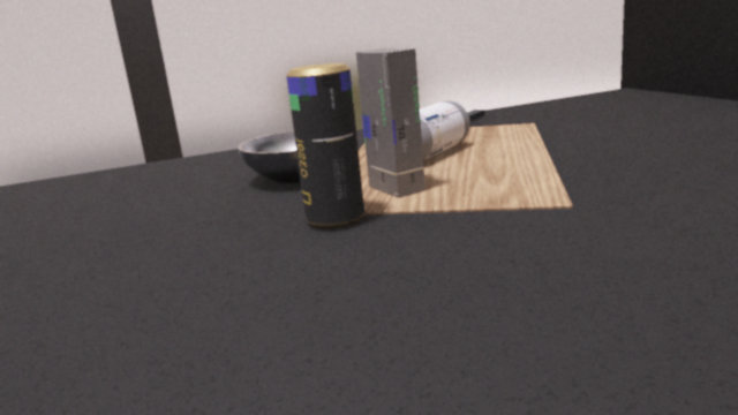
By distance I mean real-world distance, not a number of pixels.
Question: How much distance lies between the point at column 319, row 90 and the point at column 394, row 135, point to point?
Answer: About 10.8 cm

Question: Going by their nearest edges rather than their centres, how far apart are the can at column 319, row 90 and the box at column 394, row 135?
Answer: About 4.7 cm

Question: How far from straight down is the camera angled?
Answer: About 72 degrees

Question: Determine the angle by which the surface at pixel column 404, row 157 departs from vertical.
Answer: About 0 degrees

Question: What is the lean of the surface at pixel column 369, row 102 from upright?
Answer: About 0 degrees

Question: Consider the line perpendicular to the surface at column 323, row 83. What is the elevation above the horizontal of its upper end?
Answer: About 0 degrees

